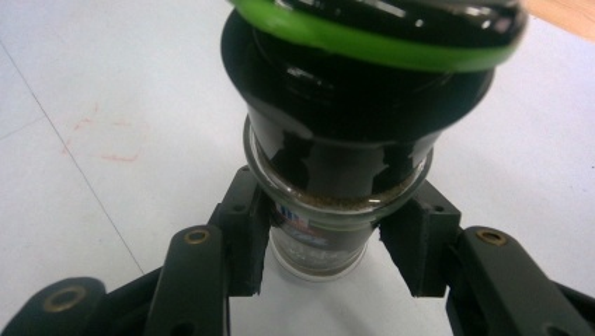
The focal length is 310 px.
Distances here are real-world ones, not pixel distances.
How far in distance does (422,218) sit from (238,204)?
4.4 centimetres

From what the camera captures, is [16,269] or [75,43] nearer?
[16,269]

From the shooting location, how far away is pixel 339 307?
0.410ft

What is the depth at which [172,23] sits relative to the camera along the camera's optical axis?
21.7 centimetres

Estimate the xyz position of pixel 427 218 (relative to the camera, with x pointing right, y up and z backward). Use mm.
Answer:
(30, -12, -70)

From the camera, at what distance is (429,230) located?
0.231 ft

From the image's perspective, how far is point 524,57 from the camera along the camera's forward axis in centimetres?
19.8

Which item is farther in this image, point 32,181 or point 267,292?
point 32,181

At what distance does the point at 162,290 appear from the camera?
5.1cm

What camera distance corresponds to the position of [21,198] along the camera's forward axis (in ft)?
0.491

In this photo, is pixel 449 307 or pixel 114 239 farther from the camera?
pixel 114 239

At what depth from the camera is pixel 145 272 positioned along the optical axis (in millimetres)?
132

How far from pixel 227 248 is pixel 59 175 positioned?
0.449ft

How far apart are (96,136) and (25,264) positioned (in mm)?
69

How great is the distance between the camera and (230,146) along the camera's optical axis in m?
0.165

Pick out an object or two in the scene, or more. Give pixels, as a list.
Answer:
- spice grinder [330, 211]

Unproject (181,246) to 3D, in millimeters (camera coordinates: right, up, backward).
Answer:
(-24, -16, -62)
